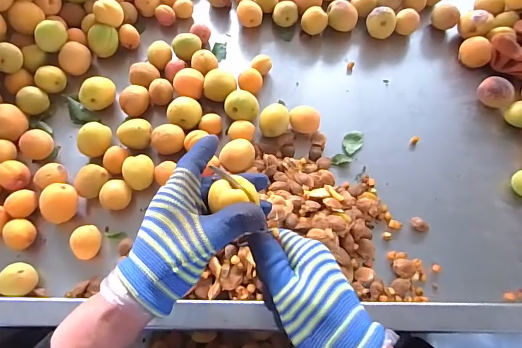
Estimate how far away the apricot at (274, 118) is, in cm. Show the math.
Opposite edges: (274, 103), (274, 138)
Actual size ≈ 4.8 cm
Apparent size = 138 - 103 = 35 px
Focal length ≈ 370 px
Distance = focal length × actual size / apparent size = 370 × 4.8 / 35 = 50.7 cm
